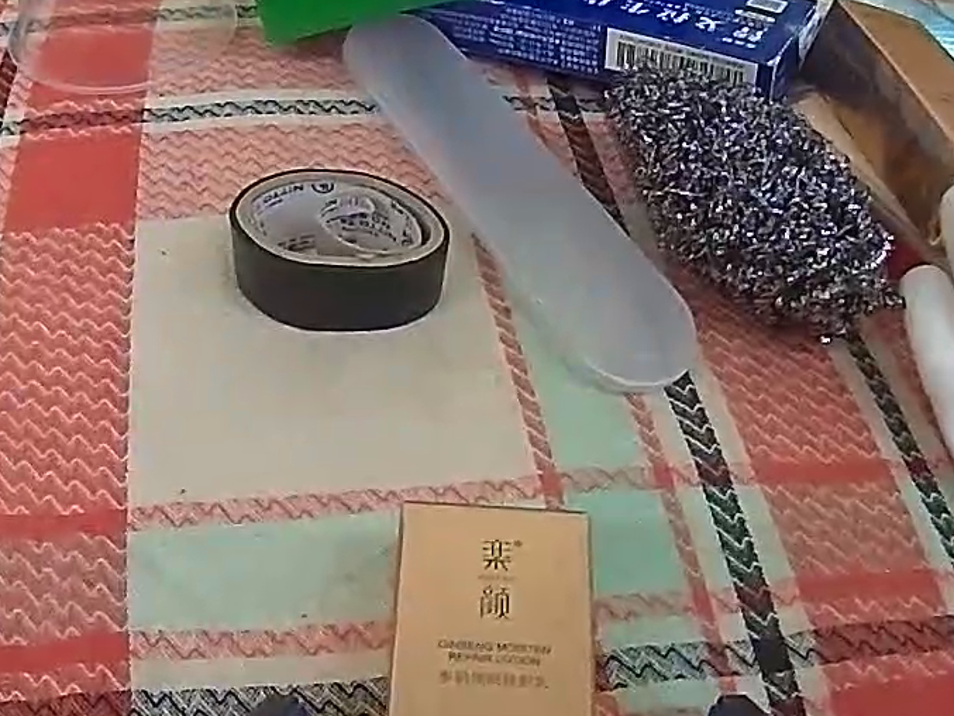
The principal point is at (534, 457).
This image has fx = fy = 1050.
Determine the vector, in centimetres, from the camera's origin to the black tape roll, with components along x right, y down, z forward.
(-3.3, -4.3, 20.6)
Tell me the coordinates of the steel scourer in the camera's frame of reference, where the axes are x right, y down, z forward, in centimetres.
(5.3, -5.8, 21.9)
